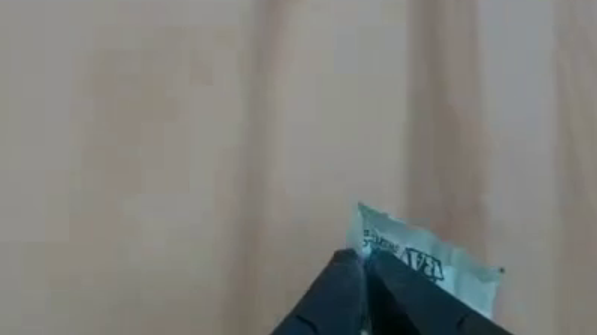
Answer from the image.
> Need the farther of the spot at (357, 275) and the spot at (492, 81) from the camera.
the spot at (492, 81)
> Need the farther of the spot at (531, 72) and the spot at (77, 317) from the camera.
the spot at (531, 72)
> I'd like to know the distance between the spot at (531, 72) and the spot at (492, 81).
0.5 in
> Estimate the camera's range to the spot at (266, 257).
5.5 in
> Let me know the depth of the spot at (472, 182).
5.8 in
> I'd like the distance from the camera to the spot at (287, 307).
5.5 in
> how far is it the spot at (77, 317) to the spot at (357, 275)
3.4 in
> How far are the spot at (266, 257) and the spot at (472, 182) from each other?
2.6 in
